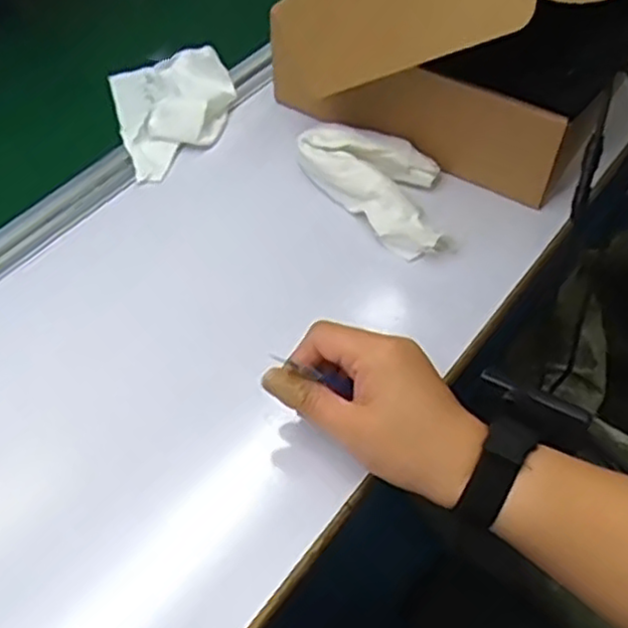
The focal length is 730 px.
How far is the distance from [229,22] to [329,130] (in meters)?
0.555

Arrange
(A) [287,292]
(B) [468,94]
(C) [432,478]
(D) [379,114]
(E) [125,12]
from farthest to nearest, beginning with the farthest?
1. (E) [125,12]
2. (A) [287,292]
3. (D) [379,114]
4. (B) [468,94]
5. (C) [432,478]

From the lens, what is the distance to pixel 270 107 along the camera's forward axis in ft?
2.147

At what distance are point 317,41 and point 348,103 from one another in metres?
0.054

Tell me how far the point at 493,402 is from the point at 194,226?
0.382 m

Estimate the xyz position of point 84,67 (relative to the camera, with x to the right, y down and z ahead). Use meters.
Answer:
(-0.314, -0.335, 1.026)

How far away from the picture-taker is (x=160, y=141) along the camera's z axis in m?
0.608

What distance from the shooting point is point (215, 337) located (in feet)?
2.414

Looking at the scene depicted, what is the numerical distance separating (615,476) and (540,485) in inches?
1.74

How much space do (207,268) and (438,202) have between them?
0.804 ft

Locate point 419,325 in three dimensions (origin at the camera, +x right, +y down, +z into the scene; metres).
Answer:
(0.098, 0.011, 0.679)

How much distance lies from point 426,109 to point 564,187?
122 mm

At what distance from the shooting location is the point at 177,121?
0.611 metres

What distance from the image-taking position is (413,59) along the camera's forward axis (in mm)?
552

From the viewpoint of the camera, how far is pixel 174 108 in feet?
2.024

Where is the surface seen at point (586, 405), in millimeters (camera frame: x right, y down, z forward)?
(278, 93, 737)

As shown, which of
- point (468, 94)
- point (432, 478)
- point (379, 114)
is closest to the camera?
point (432, 478)

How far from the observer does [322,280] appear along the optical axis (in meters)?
0.690

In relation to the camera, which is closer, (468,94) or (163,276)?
(468,94)

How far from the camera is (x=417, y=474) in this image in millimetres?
397

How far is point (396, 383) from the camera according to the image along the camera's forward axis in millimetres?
394

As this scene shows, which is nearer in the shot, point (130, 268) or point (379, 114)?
point (379, 114)

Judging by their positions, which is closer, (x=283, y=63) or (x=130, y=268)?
(x=283, y=63)
